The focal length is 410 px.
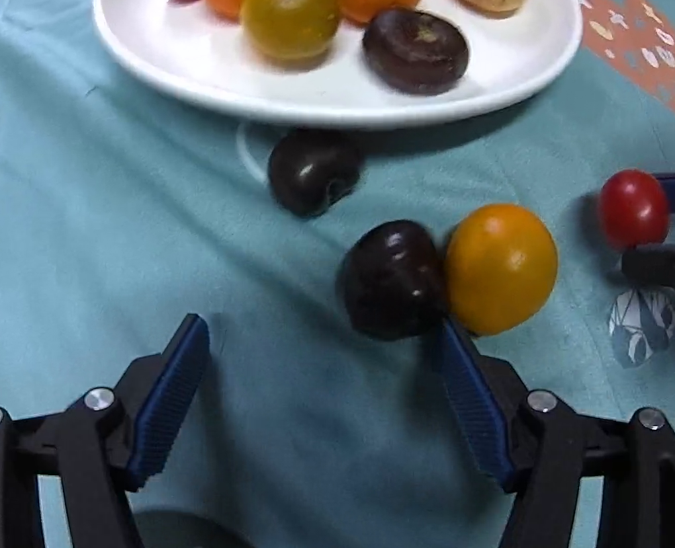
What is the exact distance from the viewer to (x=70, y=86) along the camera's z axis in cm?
14.6

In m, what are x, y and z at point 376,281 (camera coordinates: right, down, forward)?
(0.011, 0.002, 0.115)

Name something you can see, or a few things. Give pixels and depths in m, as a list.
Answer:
- orange-yellow tomato [502,275]: 0.114 m
- red tomato [634,207]: 0.112 m
- white plate [214,58]: 0.152 m
- dark plum [389,276]: 0.114 m

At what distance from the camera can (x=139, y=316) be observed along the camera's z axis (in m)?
0.127

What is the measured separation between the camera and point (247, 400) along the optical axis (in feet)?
0.402

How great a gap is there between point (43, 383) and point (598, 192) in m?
0.237

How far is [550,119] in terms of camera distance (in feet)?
0.521

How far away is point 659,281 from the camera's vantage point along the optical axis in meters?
0.110

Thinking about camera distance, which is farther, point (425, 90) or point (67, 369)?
point (425, 90)

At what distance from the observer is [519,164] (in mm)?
151

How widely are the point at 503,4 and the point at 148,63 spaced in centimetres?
17.0

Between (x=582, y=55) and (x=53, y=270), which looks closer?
(x=53, y=270)

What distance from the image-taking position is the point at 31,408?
0.368ft

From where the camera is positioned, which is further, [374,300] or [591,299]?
[591,299]

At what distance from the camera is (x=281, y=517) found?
0.112 meters

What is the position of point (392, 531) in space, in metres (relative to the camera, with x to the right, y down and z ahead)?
(0.018, 0.085, 0.112)

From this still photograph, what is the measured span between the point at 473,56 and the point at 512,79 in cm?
2.6
